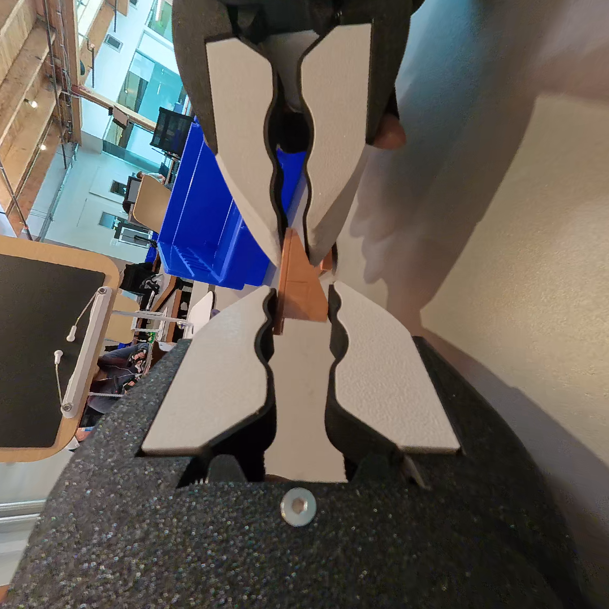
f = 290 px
Input: Measure the straight-line distance from the flat brown wedge-shaped plate seen at (302, 292) to the person seen at (390, 136). Report lengths in millimeters.
Output: 83 millimetres.
Input: From the camera, how far is the person seen at (390, 136)? Report lengths in millimeters.
Output: 136 millimetres.
Input: I'd like the distance from the camera to the flat brown wedge-shaped plate seen at (302, 292). Report lengths in millimeters.
Output: 126 millimetres.
Input: i need the depth for the blue plastic bin seen at (203, 232)
Report lengths in millimeters.
Output: 541 millimetres.
Input: What depth would a depth sensor at the camera report for pixel (167, 124)? Report lengths in millimeters.
Output: 2910 millimetres.
Input: Say how far the blue plastic bin seen at (203, 232) is from pixel (98, 443). Report lengths in millimeters.
Output: 524 millimetres.
Input: Could you estimate how far pixel (98, 443) is from the camera? Report lengths in millimeters.
Output: 63 millimetres.
